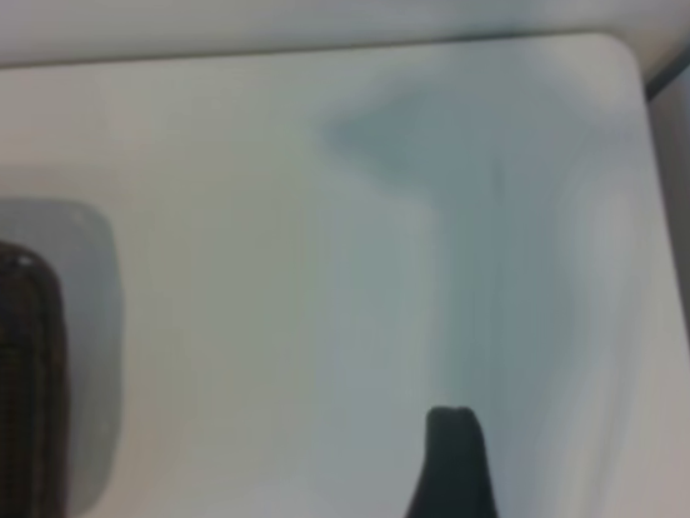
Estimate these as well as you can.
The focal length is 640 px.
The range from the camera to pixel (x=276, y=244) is 17.3 in.
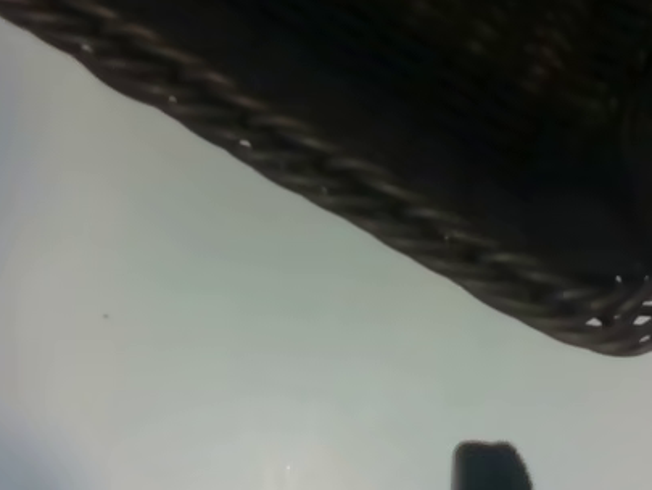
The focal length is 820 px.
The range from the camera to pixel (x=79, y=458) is 13.1 in.
